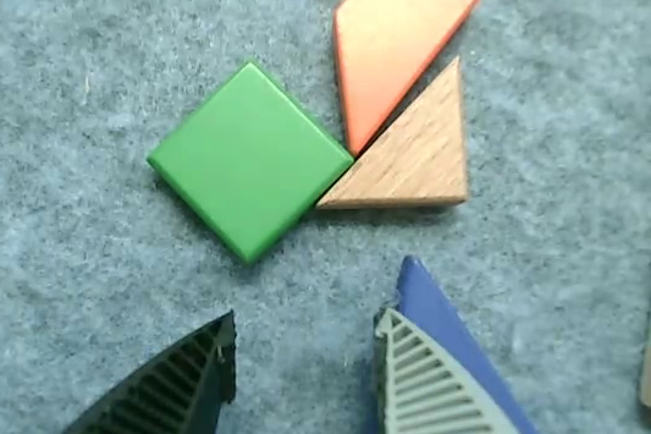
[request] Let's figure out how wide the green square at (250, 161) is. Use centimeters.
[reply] ~3.4 centimeters
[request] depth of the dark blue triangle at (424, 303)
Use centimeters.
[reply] ~12.4 centimeters
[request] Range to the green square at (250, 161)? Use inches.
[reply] ~5.0 inches
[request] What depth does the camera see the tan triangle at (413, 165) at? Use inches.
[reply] ~5.0 inches
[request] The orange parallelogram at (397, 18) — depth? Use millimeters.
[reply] ~130 millimeters
